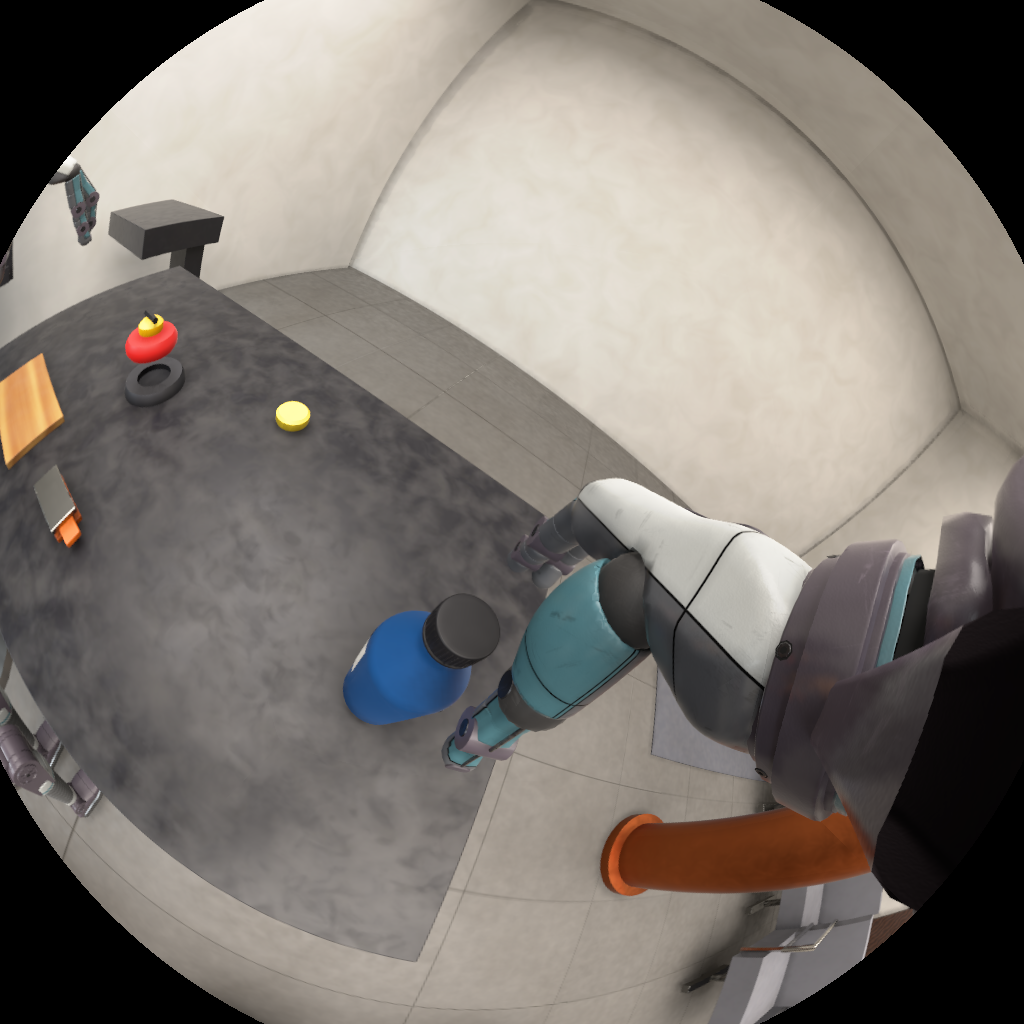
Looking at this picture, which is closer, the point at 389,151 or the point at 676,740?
the point at 676,740

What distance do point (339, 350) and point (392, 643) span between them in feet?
7.76

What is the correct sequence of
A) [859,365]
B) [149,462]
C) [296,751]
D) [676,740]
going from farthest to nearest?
[859,365] > [676,740] > [149,462] > [296,751]

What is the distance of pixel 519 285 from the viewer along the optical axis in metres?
2.75

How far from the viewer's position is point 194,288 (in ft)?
1.37

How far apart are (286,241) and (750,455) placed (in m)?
4.97

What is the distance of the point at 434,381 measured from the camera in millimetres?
2277

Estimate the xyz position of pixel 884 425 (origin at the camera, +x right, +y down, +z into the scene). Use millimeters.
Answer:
(4241, -985, 2134)

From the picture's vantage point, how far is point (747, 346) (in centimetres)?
242.5

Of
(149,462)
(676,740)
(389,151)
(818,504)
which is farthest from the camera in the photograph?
(818,504)

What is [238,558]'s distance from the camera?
0.27 metres

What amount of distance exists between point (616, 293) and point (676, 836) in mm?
3689

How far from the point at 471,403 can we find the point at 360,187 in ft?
8.55

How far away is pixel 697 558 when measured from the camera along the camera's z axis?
0.08 meters

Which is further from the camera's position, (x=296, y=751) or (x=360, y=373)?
(x=360, y=373)

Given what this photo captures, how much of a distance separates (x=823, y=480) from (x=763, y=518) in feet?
3.04

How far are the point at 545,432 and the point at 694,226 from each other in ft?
7.81

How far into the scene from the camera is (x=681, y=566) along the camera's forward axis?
0.08 metres

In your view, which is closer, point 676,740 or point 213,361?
point 213,361

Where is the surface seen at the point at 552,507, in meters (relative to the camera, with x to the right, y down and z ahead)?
(0.252, -0.028, 2.123)

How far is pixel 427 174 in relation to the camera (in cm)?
213.6

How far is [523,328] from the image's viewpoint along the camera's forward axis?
300.4 centimetres

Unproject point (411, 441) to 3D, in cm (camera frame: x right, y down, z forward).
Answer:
(-15.9, -11.2, 52.1)
